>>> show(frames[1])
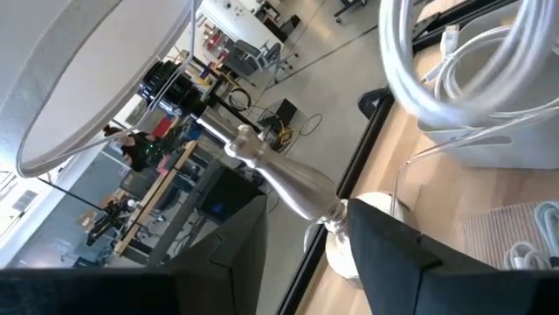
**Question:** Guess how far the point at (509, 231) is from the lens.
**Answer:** 0.29 m

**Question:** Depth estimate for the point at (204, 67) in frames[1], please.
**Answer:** 3.50 m

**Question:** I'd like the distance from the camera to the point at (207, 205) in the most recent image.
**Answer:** 2.66 m

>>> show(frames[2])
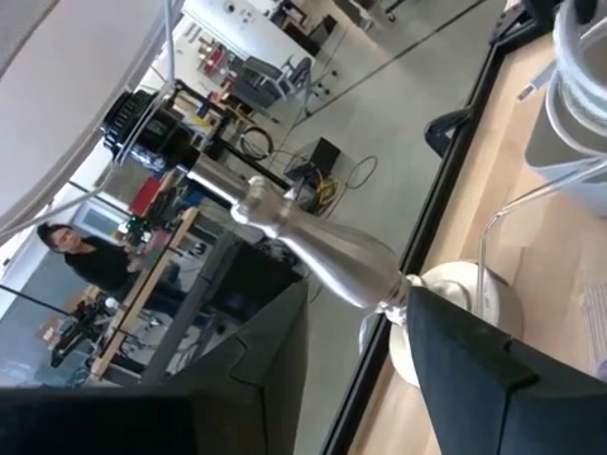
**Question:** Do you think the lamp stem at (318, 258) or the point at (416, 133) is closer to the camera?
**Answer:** the lamp stem at (318, 258)

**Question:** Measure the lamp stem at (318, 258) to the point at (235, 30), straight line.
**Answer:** 4.87 m

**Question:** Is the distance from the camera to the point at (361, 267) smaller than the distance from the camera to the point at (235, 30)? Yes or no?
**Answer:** yes

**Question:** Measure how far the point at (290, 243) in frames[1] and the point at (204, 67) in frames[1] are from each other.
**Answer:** 2.44 m

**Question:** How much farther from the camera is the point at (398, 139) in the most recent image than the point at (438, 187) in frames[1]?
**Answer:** 2.53 m

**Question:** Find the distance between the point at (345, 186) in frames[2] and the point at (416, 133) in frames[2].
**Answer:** 0.73 m

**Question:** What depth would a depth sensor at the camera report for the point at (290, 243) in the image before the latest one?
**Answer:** 2.17 m

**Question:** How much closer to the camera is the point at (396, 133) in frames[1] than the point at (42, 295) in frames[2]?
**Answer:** 3.10 m

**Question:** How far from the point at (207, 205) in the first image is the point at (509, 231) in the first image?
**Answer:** 2.58 m

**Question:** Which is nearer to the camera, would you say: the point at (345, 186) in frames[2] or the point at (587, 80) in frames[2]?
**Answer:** the point at (587, 80) in frames[2]

